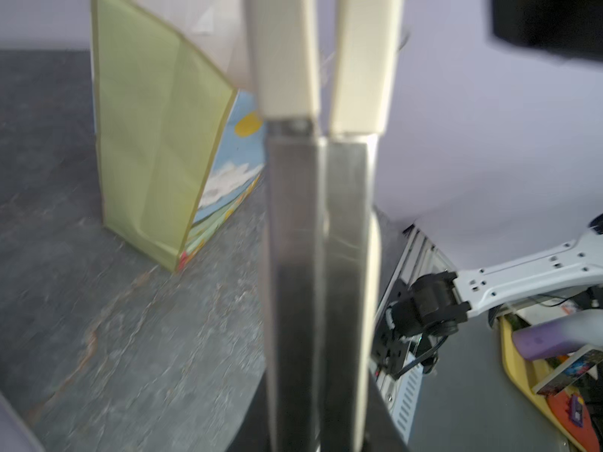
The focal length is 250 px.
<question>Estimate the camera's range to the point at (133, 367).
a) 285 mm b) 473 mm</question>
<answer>a) 285 mm</answer>
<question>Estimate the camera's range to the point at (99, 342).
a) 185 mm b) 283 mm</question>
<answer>b) 283 mm</answer>
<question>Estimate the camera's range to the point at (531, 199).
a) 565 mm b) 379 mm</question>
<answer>a) 565 mm</answer>
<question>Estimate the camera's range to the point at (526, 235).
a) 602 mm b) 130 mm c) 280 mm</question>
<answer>a) 602 mm</answer>
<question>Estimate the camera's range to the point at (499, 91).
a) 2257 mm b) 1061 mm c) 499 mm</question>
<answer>c) 499 mm</answer>
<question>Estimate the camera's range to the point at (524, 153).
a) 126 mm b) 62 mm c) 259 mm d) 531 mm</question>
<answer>d) 531 mm</answer>
